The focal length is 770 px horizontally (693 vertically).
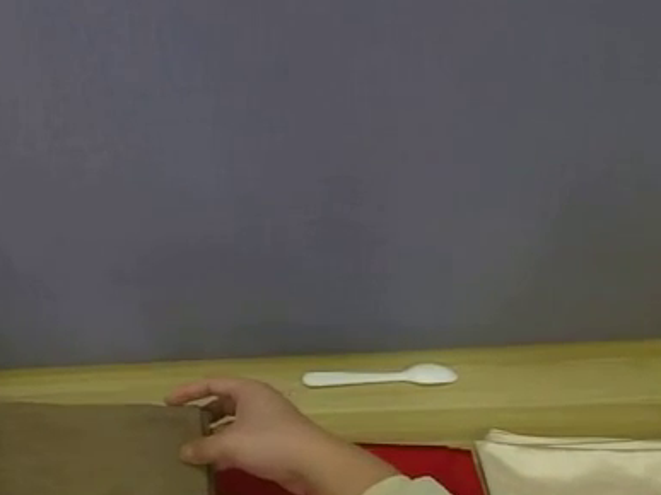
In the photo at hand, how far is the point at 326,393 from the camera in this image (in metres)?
0.773

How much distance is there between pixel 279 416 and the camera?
0.567m

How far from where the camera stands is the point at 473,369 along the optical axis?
83.8 centimetres

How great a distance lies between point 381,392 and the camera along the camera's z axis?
781 millimetres

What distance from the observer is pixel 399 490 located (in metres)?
0.501

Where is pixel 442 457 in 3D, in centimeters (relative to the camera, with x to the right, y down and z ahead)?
(9.7, 20.6, 69.3)

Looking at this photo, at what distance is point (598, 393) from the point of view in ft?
2.642

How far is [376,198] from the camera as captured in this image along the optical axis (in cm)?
88.6

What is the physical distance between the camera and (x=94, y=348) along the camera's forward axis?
847 millimetres

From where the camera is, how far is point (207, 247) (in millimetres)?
854
